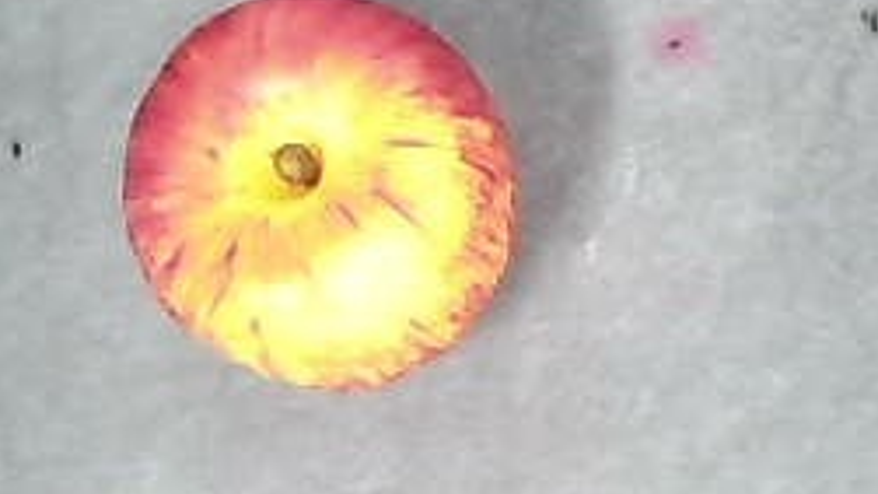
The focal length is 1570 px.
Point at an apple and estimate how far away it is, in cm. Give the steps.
Location: (320, 183)
Opposite edges: (159, 78), (488, 298)
Size in pixels = sqrt((488 - 159)^2 + (298 - 78)^2) = 396 px
Physical size: about 7.2 cm
Depth = focal length * physical size / size in pixels = 1570 * 7.2 / 396 = 28.5 cm
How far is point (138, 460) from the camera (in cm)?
35.9
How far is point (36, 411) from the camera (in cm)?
37.1
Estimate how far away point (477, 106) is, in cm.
28.3
